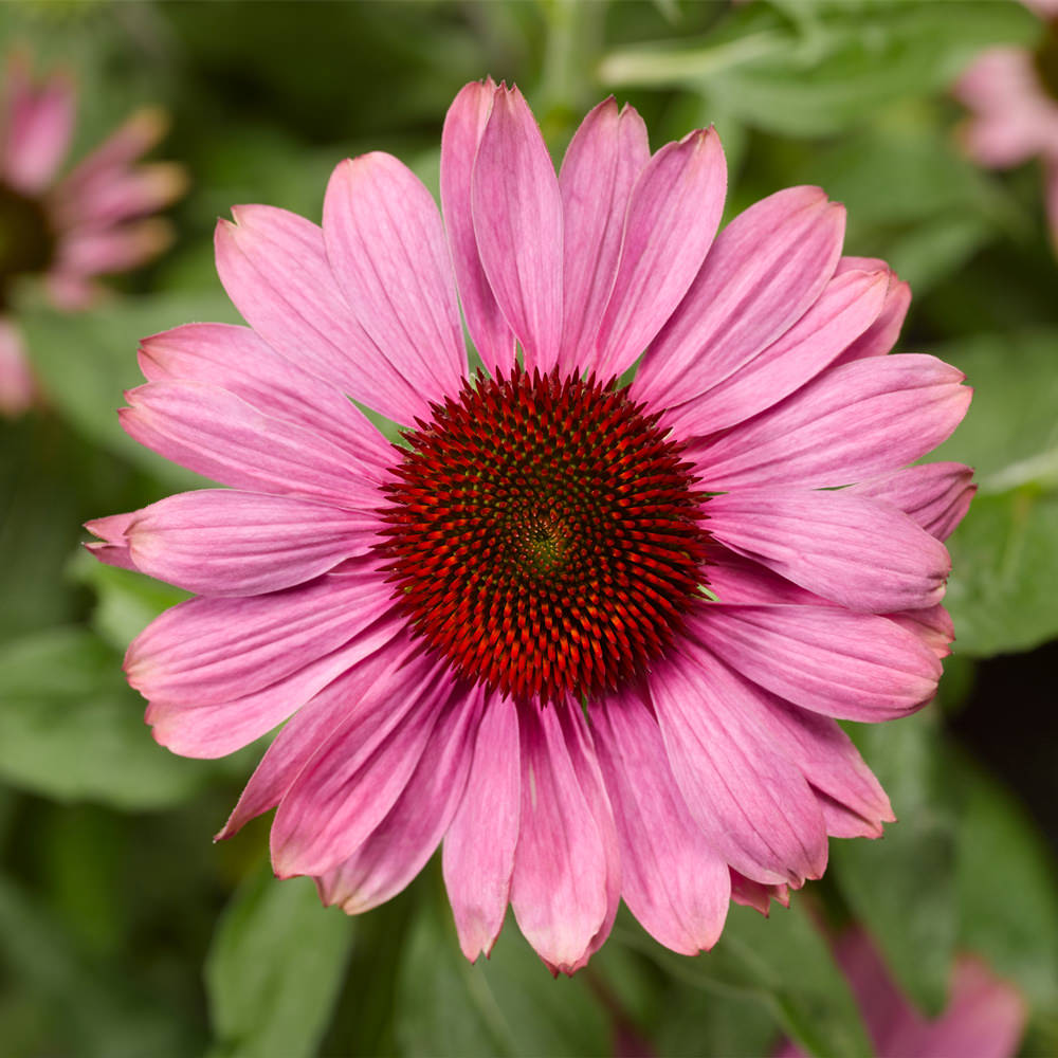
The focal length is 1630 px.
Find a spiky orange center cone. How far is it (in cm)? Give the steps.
Position in the image: (543, 535)
Opposite edges: (460, 393), (632, 675)
Span in pixels = sqrt((632 - 460)^2 + (675 - 393)^2) = 330 px
Real span ≈ 3.8 cm
Distance from the camera = focal length * real span / span in pixels = 1630 * 3.8 / 330 = 18.8 cm
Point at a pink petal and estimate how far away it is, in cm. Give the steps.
Position in the image: (462, 223)
Opposite edges: (460, 90), (492, 374)
Span in pixels = sqrt((492 - 460)^2 + (374 - 90)^2) = 286 px
Real span ≈ 3.1 cm
Distance from the camera = focal length * real span / span in pixels = 1630 * 3.1 / 286 = 17.7 cm
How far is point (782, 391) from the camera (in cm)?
17.5
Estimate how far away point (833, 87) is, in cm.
23.3
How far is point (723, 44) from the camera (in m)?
0.24
